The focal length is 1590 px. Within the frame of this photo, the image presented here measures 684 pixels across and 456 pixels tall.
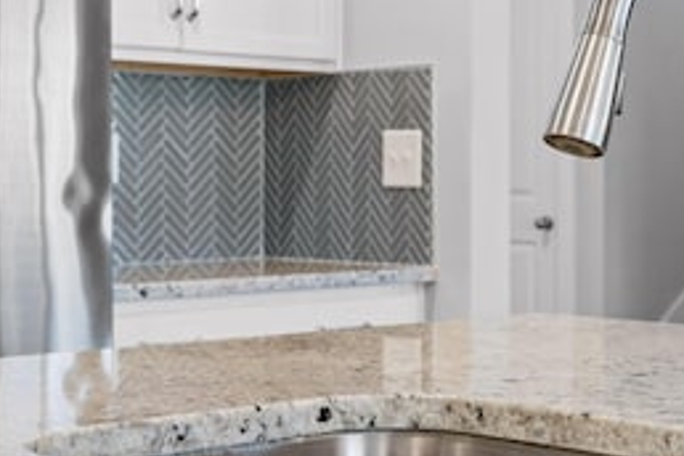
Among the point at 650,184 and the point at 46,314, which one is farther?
the point at 650,184

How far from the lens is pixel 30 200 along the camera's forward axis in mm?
2796

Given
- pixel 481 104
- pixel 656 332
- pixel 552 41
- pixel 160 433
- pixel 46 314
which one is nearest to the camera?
pixel 160 433

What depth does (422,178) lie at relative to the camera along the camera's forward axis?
3476 mm

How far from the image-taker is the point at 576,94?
1.00 metres

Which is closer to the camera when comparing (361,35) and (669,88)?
(361,35)

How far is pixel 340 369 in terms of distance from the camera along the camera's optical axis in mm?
1524

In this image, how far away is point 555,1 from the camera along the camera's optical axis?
5938mm

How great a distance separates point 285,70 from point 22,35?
906 millimetres

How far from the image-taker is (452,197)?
3.42m

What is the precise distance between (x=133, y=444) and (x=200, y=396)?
5.8 inches

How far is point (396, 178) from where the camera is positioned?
3.54 meters

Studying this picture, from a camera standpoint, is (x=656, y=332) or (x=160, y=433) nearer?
(x=160, y=433)

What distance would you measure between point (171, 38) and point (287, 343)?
5.54 ft

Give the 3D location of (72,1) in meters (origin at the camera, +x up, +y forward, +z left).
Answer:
(0.40, 2.88, 0.47)

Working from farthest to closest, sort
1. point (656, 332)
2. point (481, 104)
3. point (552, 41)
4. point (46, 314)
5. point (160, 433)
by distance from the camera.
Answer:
1. point (552, 41)
2. point (481, 104)
3. point (46, 314)
4. point (656, 332)
5. point (160, 433)

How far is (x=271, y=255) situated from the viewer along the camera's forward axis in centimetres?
392

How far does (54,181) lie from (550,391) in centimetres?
163

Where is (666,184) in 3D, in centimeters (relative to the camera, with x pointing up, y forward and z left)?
(17, 605, -125)

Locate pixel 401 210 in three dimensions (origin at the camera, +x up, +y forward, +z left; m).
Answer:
(0.04, 3.54, -0.13)

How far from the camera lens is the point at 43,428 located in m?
1.21

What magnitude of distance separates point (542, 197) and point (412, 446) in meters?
4.64

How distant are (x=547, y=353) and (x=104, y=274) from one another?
1427mm
